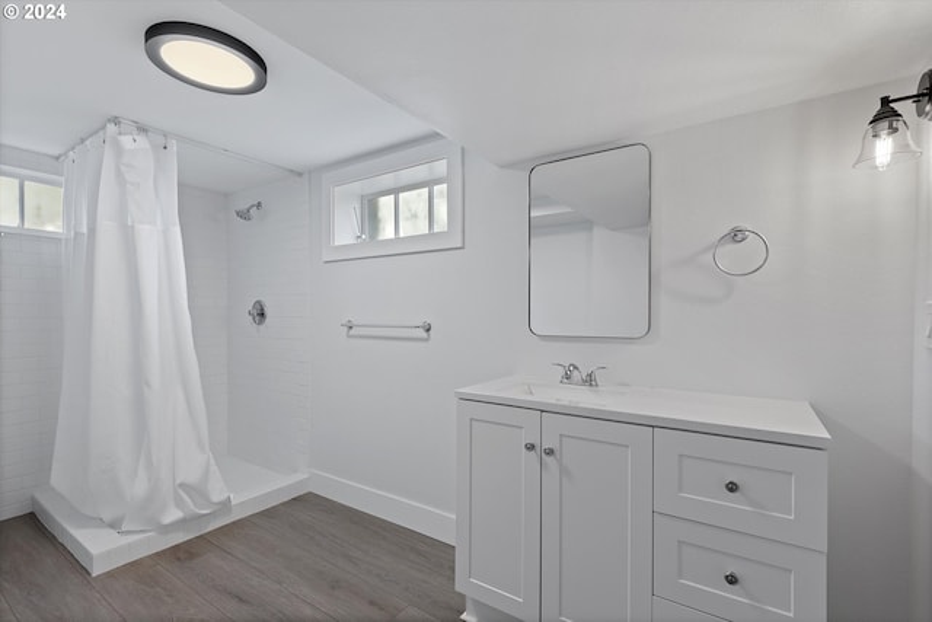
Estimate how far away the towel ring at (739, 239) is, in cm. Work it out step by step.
Endpoints: (710, 251), (770, 251)
True size ~ 22.4 cm
Size in pixels = 770 - 710 = 60 px
Focal length ~ 440 px
Distance from the camera = focal length * true size / size in pixels = 440 * 22.4 / 60 = 164.3 cm
